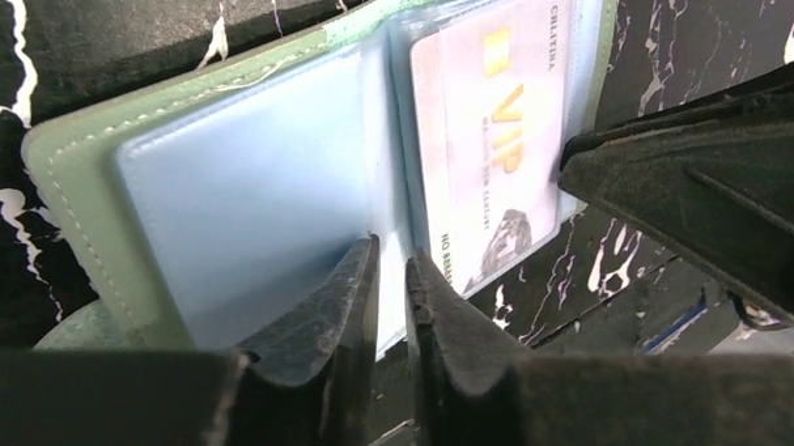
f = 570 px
For alignment with the card holder at (206,191), would you move the gripper left or right? Reply in plain English.
I'm going with left.
